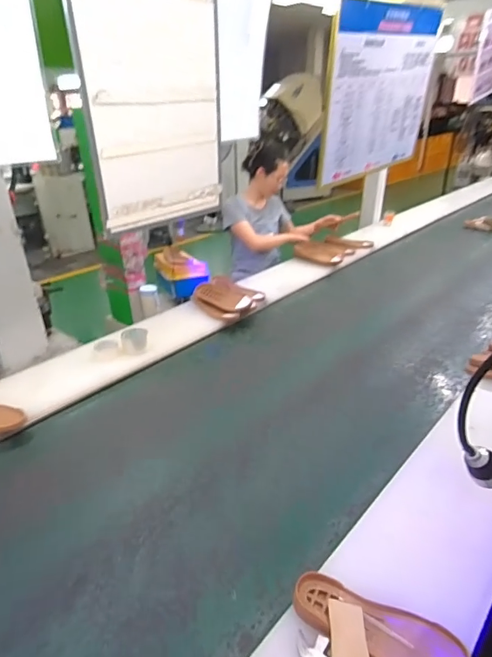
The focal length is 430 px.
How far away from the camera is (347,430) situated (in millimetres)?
1213

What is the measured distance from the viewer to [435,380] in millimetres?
1417

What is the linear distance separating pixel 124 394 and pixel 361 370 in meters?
0.82

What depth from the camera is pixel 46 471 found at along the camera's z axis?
1.06 m

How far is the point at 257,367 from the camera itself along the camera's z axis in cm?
148.0

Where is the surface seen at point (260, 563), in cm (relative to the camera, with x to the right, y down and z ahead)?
(2.9, 46.7, 81.8)

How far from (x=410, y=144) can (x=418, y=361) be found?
0.81 meters

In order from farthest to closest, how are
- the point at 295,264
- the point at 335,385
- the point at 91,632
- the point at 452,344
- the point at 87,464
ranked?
1. the point at 295,264
2. the point at 452,344
3. the point at 335,385
4. the point at 87,464
5. the point at 91,632

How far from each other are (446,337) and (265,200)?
51.10 inches

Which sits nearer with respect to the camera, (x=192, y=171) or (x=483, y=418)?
(x=192, y=171)

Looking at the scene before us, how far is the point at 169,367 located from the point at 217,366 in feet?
0.55

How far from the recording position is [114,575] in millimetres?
795

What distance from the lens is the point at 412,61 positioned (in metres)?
1.42

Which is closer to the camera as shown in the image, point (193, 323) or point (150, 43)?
point (150, 43)

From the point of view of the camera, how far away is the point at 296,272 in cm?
233.7

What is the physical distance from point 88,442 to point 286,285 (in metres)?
1.42

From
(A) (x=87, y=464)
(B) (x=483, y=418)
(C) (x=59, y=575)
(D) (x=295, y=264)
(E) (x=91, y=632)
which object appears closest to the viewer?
(E) (x=91, y=632)

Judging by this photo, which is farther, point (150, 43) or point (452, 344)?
point (452, 344)

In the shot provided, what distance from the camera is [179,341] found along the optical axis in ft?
5.08

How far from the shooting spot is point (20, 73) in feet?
2.04

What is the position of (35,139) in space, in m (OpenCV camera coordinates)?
(-0.324, -0.289, 0.663)

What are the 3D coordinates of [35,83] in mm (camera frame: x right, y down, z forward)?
(-311, -358, 640)

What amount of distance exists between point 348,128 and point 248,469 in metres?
1.02
